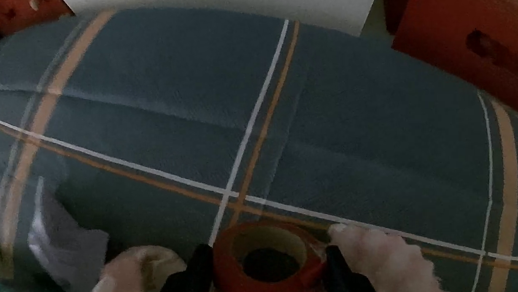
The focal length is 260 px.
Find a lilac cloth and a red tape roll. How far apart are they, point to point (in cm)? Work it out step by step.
Lilac cloth: at (62, 244), depth ≈ 12.6 cm
Red tape roll: at (260, 290), depth ≈ 9.4 cm
Difference in the image plane ≈ 12.9 cm
Depth difference = 12.6 - 9.4 = 3.2 cm
Total distance = √(difference in the image plane² + depth difference²) = √(12.9² + 3.2²) = 13.3 cm
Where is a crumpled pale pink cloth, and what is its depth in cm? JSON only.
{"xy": [134, 269], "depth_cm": 11.7}
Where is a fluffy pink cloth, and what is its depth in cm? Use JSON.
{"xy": [387, 265], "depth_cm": 10.3}
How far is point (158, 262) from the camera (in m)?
0.135
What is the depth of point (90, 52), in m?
0.186
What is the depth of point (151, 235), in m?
0.153
